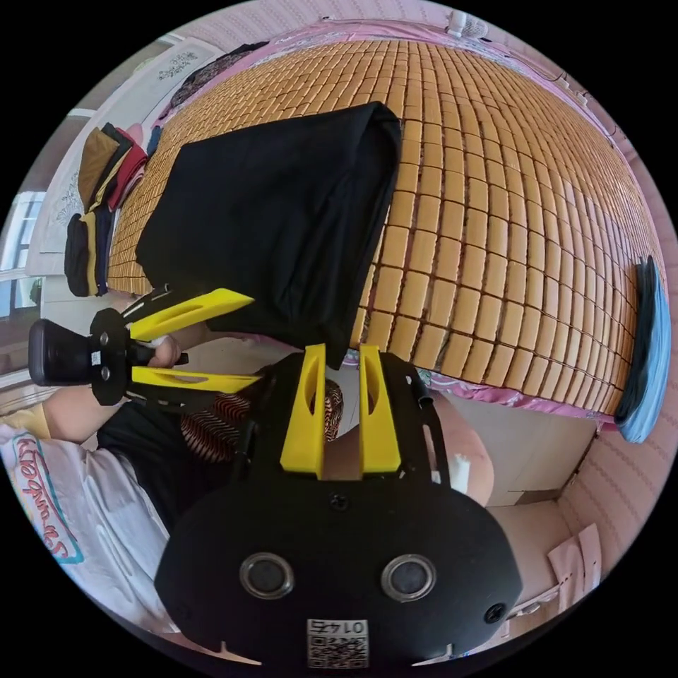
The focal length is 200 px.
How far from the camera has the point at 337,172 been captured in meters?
0.161

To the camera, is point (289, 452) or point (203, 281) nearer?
point (289, 452)

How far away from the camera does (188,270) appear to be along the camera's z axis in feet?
0.747

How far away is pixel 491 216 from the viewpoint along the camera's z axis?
131mm

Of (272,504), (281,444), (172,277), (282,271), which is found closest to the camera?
(272,504)

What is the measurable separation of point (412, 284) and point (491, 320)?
0.080 metres

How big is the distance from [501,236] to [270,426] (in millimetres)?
232

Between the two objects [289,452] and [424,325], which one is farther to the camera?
[424,325]

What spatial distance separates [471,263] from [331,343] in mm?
150

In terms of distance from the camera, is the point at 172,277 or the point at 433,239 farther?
the point at 172,277

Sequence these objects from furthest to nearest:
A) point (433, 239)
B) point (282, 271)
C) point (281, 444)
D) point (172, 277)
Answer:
point (172, 277) → point (282, 271) → point (433, 239) → point (281, 444)

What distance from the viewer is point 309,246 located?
17.6 centimetres

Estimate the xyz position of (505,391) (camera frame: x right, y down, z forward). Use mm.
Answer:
(174, 49, 161)

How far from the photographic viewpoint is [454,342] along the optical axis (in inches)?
6.20

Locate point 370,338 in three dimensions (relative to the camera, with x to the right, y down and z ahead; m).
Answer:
(0.028, -0.006, 0.179)

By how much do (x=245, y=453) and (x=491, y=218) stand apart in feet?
0.822

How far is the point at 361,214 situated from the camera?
0.161 meters

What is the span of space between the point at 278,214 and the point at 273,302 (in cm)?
10.0

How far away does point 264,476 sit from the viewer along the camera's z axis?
5.2 centimetres

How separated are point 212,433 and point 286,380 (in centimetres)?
36.7

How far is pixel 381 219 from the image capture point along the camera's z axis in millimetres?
155

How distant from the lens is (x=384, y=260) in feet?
0.541

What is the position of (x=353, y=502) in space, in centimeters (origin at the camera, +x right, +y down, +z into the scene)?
(0.4, 4.2, 4.3)
